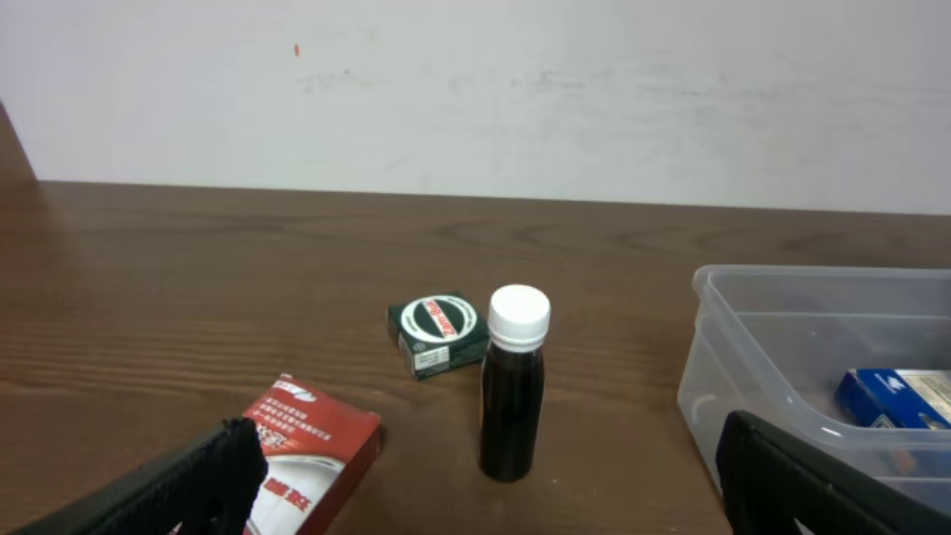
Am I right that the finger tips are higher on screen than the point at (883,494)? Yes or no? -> Yes
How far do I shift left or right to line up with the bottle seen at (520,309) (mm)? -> right 20
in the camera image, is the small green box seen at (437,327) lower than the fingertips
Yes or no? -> No
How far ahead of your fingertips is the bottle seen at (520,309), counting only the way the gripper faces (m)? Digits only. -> 0.126
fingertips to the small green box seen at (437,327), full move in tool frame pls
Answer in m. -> left 0.030, down 0.120, forward 0.224
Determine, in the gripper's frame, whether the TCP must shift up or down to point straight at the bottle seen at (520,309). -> down
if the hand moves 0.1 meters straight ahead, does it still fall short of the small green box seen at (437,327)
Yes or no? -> Yes
